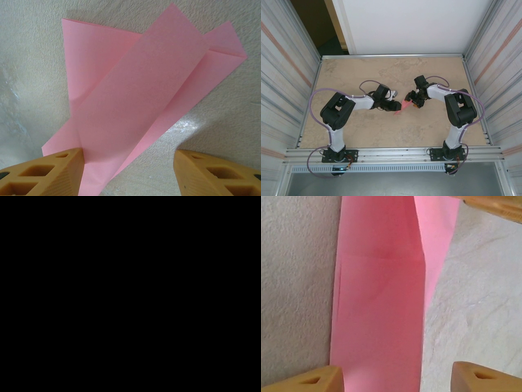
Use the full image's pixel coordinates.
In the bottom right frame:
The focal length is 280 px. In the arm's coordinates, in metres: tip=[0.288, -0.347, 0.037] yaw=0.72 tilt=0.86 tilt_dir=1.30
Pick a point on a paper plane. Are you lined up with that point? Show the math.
Paper plane: at (381, 281)
Where the gripper would land, going straight down: (360, 361)
Gap right in the picture ≈ 0.009 m
Gap up in the picture ≈ 0.030 m
Picture right, in the arm's axes = (cos(yaw), sin(yaw)) = (cos(0.72), sin(0.72)) = (0.752, 0.659)
Picture up, in the arm's axes = (-sin(yaw), cos(yaw)) = (-0.659, 0.752)
Move = gap right * picture right + gap up * picture up = 0.009 * (0.752, 0.659) + 0.030 * (-0.659, 0.752) = (-0.013, 0.028) m
New position = tip + move = (0.288, -0.347) + (-0.013, 0.028) = (0.275, -0.319) m
Length of the move = sqrt((-0.013)^2 + 0.028^2) = 0.031 m
Lined up (within 0.02 m)? 0.031 >= 0.02, so no
